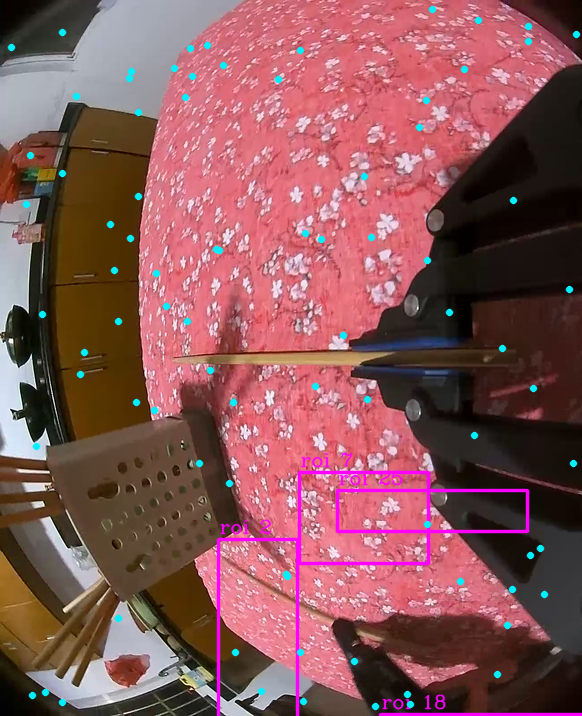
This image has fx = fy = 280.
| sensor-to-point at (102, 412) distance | 1033 mm |
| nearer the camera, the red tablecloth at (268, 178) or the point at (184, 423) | the red tablecloth at (268, 178) |
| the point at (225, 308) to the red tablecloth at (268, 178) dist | 98 mm |
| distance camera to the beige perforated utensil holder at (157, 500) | 174 mm |
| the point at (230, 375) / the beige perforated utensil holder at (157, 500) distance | 117 mm |
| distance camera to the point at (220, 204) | 186 mm |
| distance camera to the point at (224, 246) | 188 mm |
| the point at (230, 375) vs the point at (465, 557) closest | the point at (465, 557) |
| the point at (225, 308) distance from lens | 194 mm |
